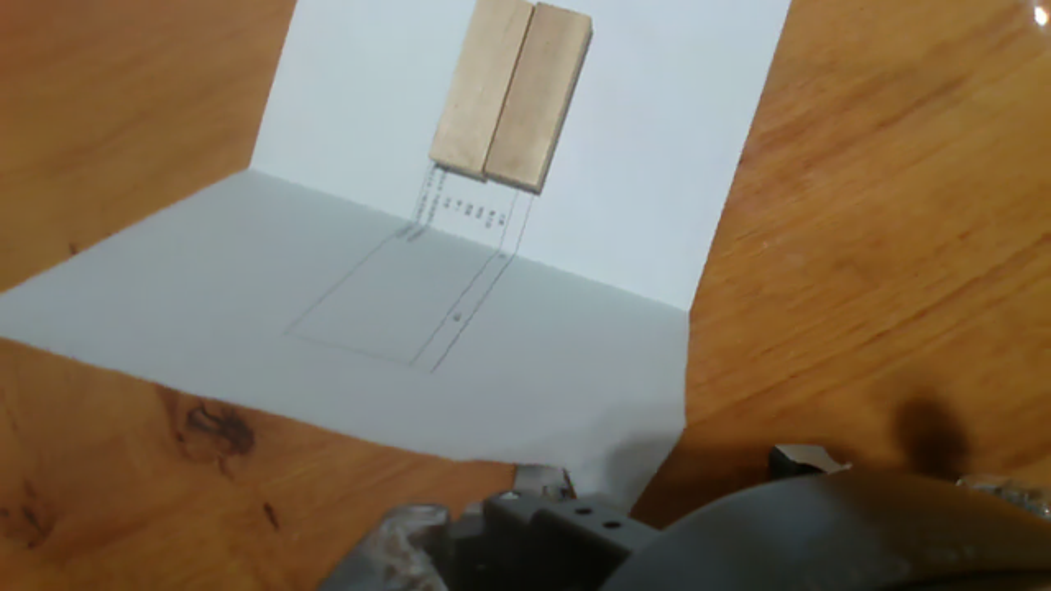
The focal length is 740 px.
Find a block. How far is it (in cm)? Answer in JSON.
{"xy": [480, 73], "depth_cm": 31.9}
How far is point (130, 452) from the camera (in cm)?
34.5
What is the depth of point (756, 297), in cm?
32.1
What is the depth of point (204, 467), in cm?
34.3
